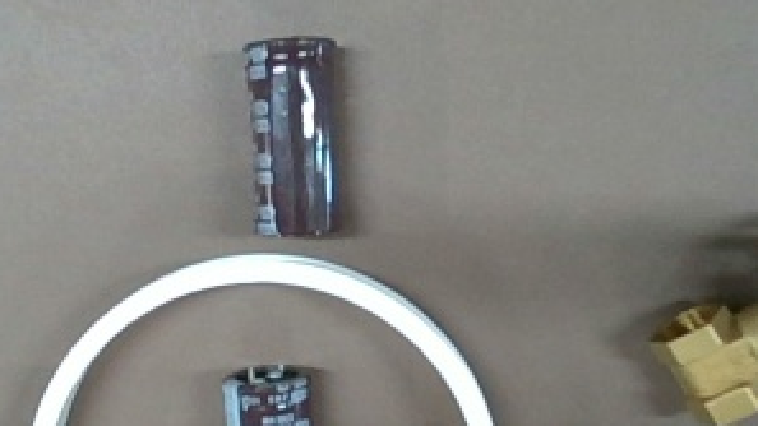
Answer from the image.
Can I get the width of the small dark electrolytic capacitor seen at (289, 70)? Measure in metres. 0.026 meters.
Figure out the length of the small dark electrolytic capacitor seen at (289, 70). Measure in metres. 0.060 meters.
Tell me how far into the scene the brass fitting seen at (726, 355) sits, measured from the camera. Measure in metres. 0.313 meters.
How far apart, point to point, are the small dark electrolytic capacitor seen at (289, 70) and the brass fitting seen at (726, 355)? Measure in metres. 0.165 meters.
